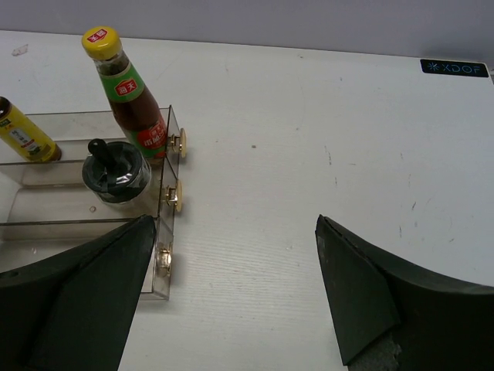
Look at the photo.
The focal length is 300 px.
### How big is the sideways gap from the hand to the yellow cap, and which way?
12.5 cm to the left

### In this image, is the sauce bottle at x=133, y=103 less than 10 cm from the tips of the fingers? (yes/no)
no

### How far should I advance the hand so its fingertips are level with the yellow cap?
19.0 cm

